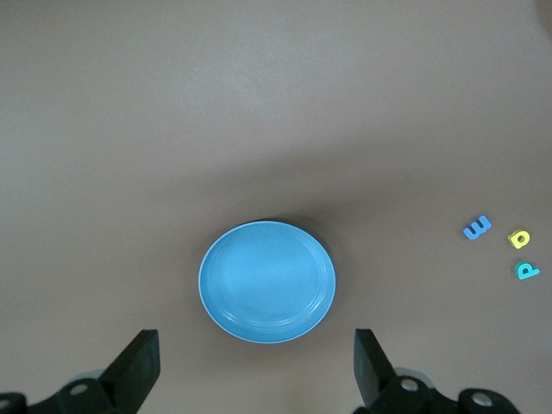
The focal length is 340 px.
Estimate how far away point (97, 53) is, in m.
0.415
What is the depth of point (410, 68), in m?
0.426
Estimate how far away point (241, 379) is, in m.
0.557
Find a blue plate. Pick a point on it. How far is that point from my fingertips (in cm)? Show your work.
Where the fingertips would meet: at (257, 337), depth ≈ 16.4 cm
Blue plate: at (267, 275), depth ≈ 49.8 cm
Ahead = object depth − fingertip depth = 49.8 − 16.4 = 33.4 cm
Right of the fingertips ≈ -0.6 cm
Down from the fingertips ≈ 3.4 cm
Distance = √(ahead² + right² + down²) = √(33.4² + (-0.6)² + 3.4²) = 33.6 cm
